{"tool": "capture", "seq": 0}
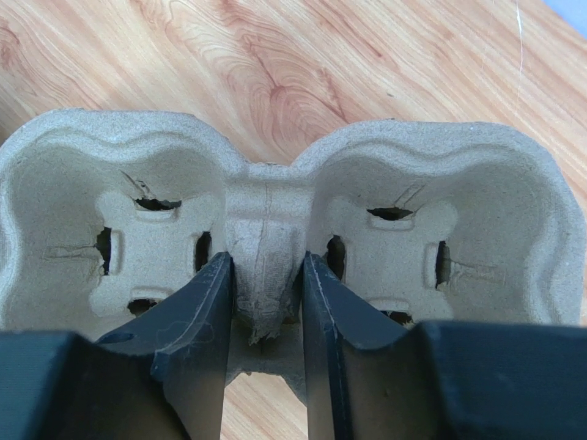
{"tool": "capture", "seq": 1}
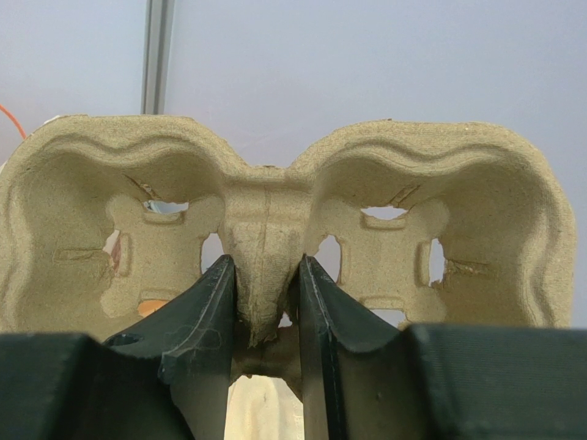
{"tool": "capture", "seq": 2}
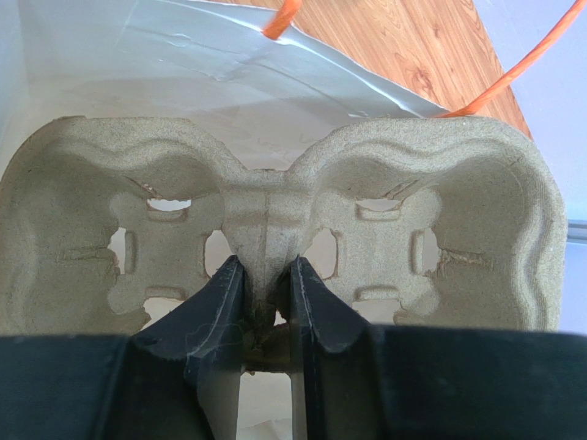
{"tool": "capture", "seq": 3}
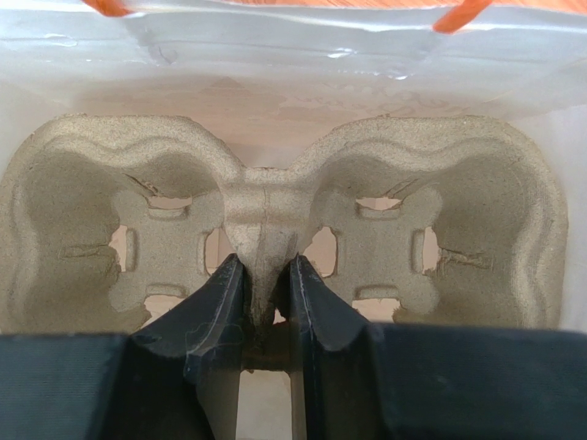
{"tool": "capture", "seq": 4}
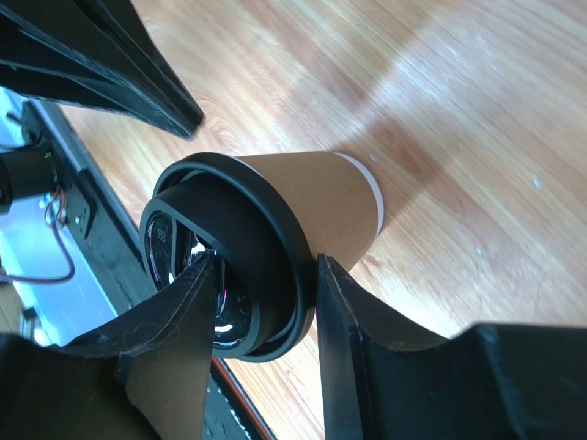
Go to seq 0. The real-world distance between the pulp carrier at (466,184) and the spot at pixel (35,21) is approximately 9.8 inches.
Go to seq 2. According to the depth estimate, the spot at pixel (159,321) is 3.3 inches from the camera.
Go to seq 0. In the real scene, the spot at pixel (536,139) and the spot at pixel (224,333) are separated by 8.9 inches, point to point.
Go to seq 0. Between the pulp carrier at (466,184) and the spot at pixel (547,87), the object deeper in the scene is the spot at pixel (547,87).
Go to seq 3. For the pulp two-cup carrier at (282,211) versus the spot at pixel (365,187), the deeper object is the spot at pixel (365,187).
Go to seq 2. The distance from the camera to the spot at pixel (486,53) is 23.1 inches.
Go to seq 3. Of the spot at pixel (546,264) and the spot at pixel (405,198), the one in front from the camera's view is the spot at pixel (546,264).
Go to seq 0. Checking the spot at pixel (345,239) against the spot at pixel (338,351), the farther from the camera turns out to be the spot at pixel (345,239).
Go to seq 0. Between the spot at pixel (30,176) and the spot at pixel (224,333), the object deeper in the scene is the spot at pixel (30,176).
